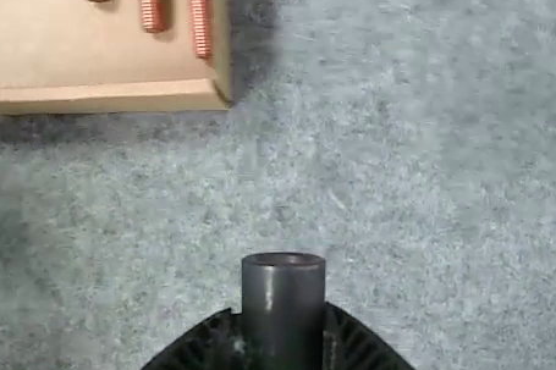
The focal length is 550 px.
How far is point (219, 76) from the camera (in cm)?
22.6
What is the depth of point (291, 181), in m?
0.26
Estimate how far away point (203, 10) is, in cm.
24.0
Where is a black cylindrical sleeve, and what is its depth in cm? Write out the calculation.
Position in the image: (282, 313)
Opposite edges: (238, 338), (323, 338)
Apparent size = 323 - 238 = 85 px
Physical size ≈ 1.9 cm
Distance = focal length * physical size / apparent size = 550 * 1.9 / 85 = 12.3 cm
